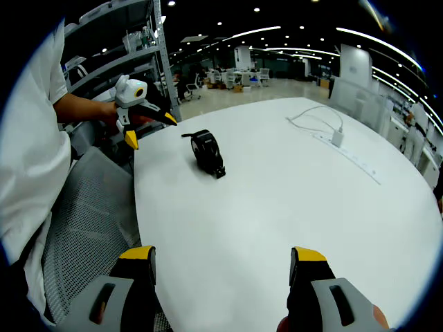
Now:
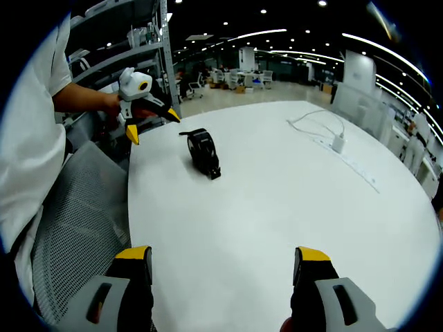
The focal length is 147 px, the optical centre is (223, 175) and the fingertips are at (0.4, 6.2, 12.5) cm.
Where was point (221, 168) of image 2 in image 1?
[225, 168]
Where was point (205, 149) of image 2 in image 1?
[210, 150]
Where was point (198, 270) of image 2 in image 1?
[202, 268]
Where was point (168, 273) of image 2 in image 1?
[172, 273]
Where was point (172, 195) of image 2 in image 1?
[178, 195]
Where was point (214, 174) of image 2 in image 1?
[220, 173]
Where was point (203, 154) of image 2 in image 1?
[207, 155]
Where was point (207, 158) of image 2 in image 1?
[211, 158]
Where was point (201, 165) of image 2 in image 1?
[206, 165]
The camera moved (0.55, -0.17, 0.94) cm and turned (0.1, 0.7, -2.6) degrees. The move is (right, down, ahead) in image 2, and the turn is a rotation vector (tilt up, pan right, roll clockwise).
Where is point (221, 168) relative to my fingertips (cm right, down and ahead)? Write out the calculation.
Same point in image 1: (225, 168)
Lens distortion: small
With the camera's turn undone = (225, 168) rotated by (-0.1, -0.7, 2.6) degrees = (224, 168)
Disparity in x = 224 - 221 = 3 px, too small to triangulate
Depth by eye ≈ 33.5 cm
Right of the camera = (x - centre x) * depth / focal length = (221 - 223) * 33.5 / 147 = -0.5 cm
Down from the camera = (y - centre y) * depth / focal length = (168 - 175) * 33.5 / 147 = -1.6 cm
From the fingertips = (right, down, depth) - fingertips = (-0.5, -1.6, 33.5) - (0.4, 6.2, 12.5) = (-0.9, -7.8, 21.0) cm
Is that point where the fingertips would close? no
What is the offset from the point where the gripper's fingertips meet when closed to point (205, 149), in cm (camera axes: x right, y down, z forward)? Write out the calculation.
Same point in image 1: (210, 150)
Lens distortion: small
With the camera's turn undone = (210, 150) rotated by (-0.1, -0.7, 2.6) degrees = (209, 150)
Disparity in x = 209 - 205 = 4 px, too small to triangulate
Depth by eye ≈ 29.3 cm
Right of the camera = (x - centre x) * depth / focal length = (205 - 223) * 29.3 / 147 = -3.6 cm
Down from the camera = (y - centre y) * depth / focal length = (149 - 175) * 29.3 / 147 = -5.2 cm
From the fingertips = (right, down, depth) - fingertips = (-3.6, -5.2, 29.3) - (0.4, 6.2, 12.5) = (-4.0, -11.4, 16.8) cm
Is that point where the fingertips would close? no
